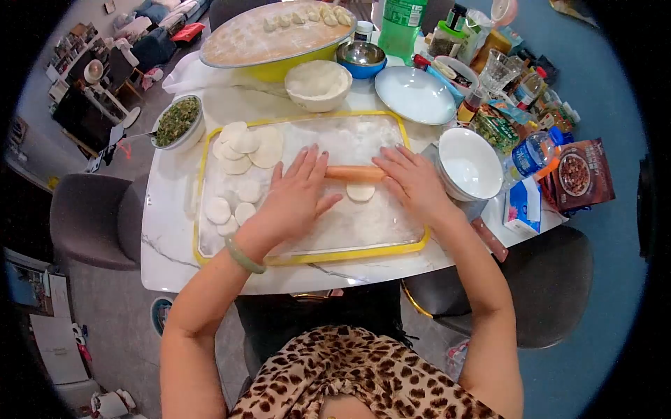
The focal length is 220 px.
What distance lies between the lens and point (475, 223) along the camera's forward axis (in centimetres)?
35.3

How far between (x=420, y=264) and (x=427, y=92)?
39.3 cm

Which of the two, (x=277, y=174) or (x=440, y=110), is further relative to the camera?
(x=440, y=110)

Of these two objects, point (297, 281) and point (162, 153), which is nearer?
point (297, 281)

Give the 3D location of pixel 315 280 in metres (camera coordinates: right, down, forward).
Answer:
(-0.019, 0.122, 0.348)

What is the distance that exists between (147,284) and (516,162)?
798 mm

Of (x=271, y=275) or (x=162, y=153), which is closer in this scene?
(x=271, y=275)

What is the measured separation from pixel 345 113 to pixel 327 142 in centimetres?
8.8

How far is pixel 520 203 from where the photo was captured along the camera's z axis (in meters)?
0.324

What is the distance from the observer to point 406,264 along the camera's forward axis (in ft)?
1.145

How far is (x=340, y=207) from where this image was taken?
359 mm

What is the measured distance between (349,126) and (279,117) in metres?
0.152

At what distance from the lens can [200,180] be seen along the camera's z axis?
38.8 cm

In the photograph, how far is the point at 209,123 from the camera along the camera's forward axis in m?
0.440

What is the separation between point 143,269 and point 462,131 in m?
0.740

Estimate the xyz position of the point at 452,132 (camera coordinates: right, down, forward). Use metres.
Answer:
(0.230, -0.138, 0.326)

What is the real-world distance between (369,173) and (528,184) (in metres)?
0.353

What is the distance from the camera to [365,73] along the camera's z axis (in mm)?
440

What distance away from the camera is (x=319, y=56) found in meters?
0.429

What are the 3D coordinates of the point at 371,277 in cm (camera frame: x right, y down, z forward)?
(7.7, 11.8, 35.0)

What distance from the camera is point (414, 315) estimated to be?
100.9cm
